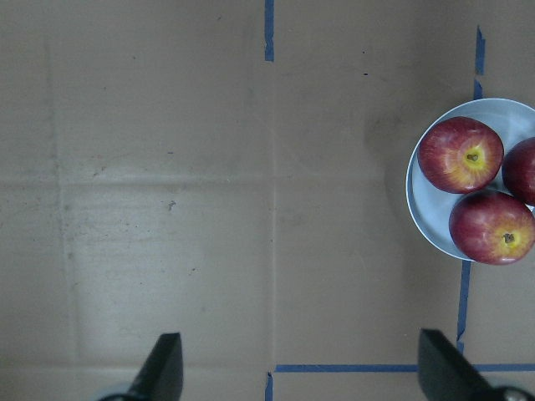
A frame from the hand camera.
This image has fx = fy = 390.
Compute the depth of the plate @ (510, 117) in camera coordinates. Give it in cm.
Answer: 43.4 cm
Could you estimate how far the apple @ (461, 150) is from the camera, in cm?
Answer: 37.7 cm
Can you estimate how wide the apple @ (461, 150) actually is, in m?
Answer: 0.076 m
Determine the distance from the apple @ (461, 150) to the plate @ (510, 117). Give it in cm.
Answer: 11.0 cm
